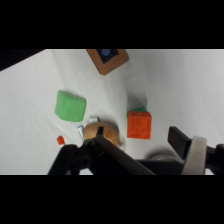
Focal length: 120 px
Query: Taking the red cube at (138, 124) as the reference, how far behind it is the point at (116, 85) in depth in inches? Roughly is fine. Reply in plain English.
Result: About 4 inches further away.
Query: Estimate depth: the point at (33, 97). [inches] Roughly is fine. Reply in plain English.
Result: Its depth is about 16 inches.
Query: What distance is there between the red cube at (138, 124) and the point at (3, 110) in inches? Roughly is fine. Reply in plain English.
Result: 19 inches or so.
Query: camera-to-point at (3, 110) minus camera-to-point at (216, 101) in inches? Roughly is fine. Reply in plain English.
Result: Estimated 4 inches.
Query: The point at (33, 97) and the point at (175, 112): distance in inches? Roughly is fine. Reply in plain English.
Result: Around 18 inches, point to point.
